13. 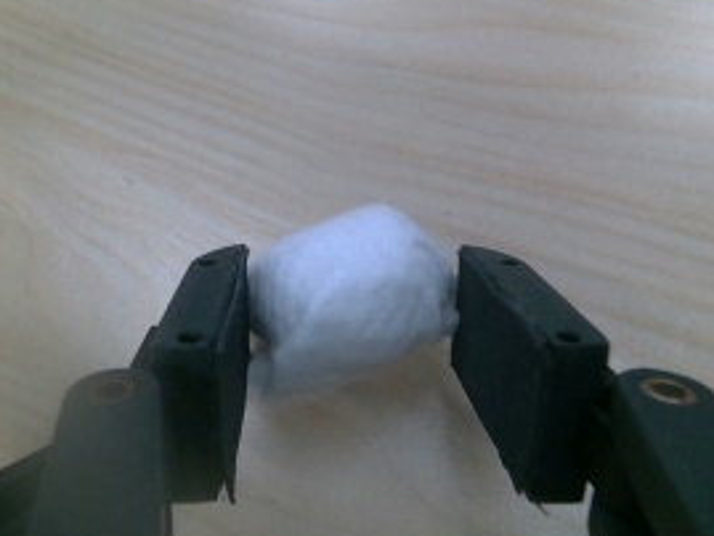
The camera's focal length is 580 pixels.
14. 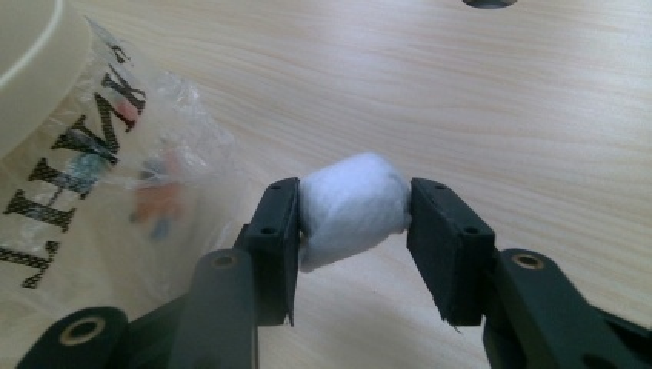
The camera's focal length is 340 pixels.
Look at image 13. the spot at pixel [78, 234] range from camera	145mm
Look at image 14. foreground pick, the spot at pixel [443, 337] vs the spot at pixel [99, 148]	the spot at pixel [99, 148]
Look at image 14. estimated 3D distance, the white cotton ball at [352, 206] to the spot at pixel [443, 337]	102mm
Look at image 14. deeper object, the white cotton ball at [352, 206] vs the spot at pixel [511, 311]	the white cotton ball at [352, 206]
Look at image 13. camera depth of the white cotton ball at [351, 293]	92mm
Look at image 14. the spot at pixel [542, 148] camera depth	202mm
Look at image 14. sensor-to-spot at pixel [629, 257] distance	161mm
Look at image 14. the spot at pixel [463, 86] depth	241mm
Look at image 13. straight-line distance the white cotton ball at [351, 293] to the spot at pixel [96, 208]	92mm
